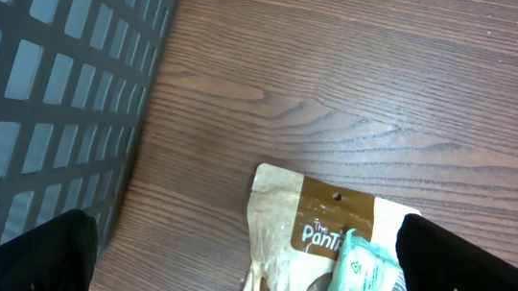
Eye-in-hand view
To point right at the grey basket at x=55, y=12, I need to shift 8.6 cm to the left and 5.3 cm up.
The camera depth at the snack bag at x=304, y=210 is 27.6 cm.
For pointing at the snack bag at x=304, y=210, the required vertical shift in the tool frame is down.
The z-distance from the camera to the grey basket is 14.3 cm.
